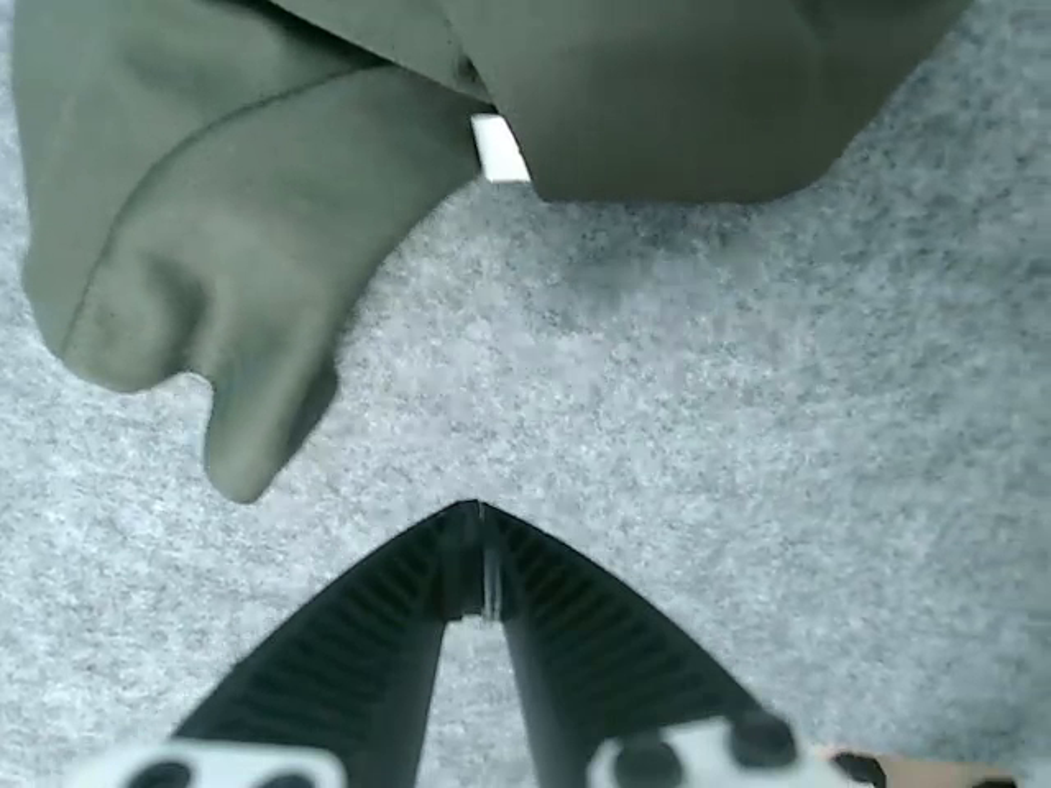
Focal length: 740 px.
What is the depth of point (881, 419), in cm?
18.6
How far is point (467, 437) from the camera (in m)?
0.185
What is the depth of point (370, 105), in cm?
12.7
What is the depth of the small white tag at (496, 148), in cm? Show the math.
Real size ≈ 1.4 cm
Edges: (483, 114), (509, 183)
Size in the image = sqrt((509 - 483)^2 + (183 - 114)^2) = 74 px
Depth = focal length * real size / size in the image = 740 * 1.4 / 74 = 14.0 cm
